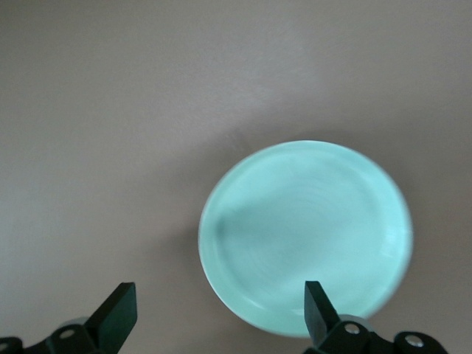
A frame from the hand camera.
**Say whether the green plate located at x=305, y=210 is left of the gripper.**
nope

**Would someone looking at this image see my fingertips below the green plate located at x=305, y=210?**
yep

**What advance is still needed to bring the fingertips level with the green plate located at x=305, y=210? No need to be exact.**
0.10 m

